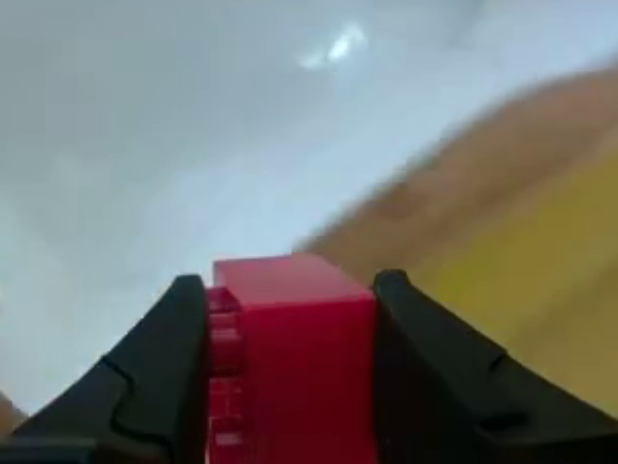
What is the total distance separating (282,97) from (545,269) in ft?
0.40

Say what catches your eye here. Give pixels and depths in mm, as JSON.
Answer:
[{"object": "white tub", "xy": [171, 35], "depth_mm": 221}, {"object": "small red block", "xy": [292, 380], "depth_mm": 92}]

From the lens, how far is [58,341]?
7.69 inches

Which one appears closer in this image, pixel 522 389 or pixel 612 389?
pixel 522 389

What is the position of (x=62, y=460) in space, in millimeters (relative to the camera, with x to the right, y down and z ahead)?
(-13, 12, 35)

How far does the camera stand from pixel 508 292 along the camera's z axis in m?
0.27

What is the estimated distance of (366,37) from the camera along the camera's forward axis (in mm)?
235

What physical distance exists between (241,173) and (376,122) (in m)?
0.05

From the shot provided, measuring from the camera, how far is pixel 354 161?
0.24 meters

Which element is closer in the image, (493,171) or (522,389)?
(522,389)

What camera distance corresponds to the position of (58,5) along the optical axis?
0.21 meters

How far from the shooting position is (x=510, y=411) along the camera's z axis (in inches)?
2.65

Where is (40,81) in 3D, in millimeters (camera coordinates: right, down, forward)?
(-92, -52, 215)

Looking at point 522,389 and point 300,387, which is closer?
point 522,389

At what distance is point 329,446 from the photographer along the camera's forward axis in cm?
9.4

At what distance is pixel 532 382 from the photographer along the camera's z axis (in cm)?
7.4

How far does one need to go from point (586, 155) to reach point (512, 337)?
7.6 cm

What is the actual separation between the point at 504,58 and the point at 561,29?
0.02 metres
